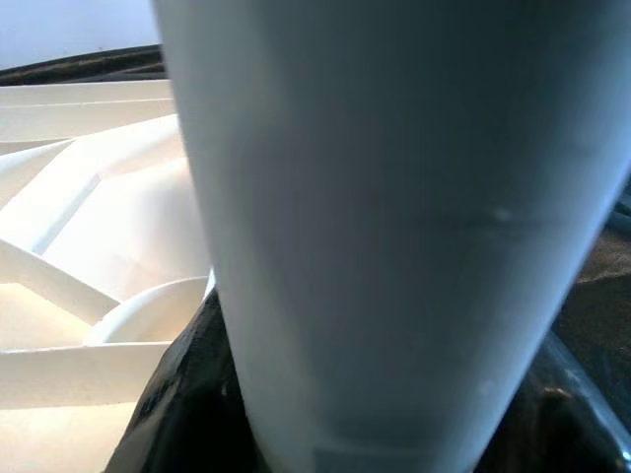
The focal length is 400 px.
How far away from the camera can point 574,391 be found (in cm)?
5.8

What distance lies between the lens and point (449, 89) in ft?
0.142

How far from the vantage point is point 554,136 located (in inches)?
1.86

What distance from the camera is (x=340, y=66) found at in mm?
44

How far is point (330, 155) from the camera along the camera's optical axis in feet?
0.154

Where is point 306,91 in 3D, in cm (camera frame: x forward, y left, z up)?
(4.5, 0.1, 1.6)

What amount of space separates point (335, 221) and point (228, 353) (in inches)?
1.11

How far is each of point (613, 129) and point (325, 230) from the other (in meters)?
0.039

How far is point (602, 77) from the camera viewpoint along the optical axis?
0.152 feet

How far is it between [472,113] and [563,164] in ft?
0.050

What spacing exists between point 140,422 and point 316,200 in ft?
0.137

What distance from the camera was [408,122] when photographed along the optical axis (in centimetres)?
4.5

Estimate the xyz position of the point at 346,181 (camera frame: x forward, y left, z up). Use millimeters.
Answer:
(48, -4, 6)

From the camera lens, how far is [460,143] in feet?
0.149

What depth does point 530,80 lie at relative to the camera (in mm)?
44

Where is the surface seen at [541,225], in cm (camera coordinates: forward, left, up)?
(5.3, -3.0, 0.1)
